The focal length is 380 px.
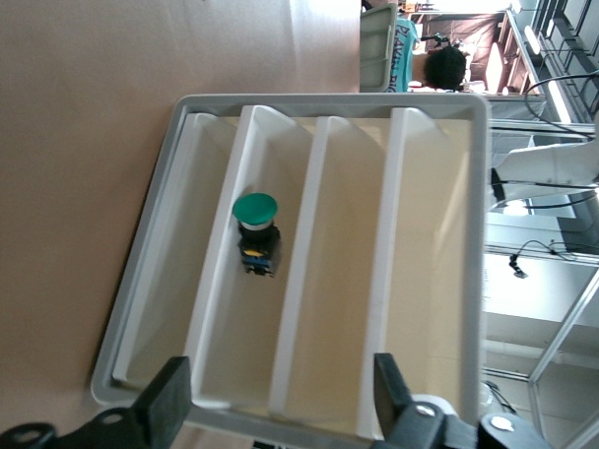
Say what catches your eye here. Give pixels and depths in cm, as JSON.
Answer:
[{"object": "white cabinet", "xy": [462, 240], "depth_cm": 27.6}, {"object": "green-capped button", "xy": [257, 232], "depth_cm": 34.0}]

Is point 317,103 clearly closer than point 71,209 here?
No

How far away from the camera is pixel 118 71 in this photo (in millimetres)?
305

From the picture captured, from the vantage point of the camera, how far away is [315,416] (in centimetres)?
27.2

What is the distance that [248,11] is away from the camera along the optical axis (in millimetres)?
512

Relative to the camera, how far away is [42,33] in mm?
243

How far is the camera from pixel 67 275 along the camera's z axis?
280 mm

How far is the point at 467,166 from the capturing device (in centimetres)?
29.4

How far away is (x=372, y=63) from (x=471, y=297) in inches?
66.49

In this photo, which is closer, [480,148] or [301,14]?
[480,148]

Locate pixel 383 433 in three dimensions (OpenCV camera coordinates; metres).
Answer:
(0.029, 0.072, 0.130)

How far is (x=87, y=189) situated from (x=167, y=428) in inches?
8.58

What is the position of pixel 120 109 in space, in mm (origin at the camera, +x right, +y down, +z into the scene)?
(-145, -93, 312)

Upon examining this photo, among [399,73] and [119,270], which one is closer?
[119,270]

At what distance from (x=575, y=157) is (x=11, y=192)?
3.043 feet

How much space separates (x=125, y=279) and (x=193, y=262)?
61mm

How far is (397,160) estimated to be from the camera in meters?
0.299

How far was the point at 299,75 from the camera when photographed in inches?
29.59
